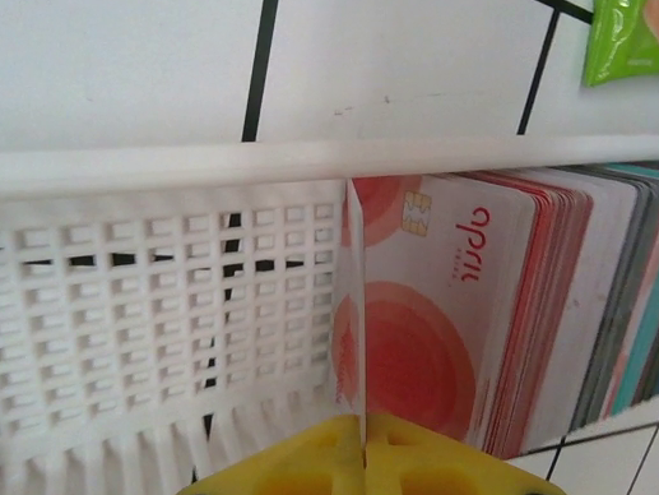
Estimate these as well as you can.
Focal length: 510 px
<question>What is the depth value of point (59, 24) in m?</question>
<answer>0.114 m</answer>
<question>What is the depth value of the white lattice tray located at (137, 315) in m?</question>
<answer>0.140 m</answer>
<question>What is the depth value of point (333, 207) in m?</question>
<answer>0.154 m</answer>
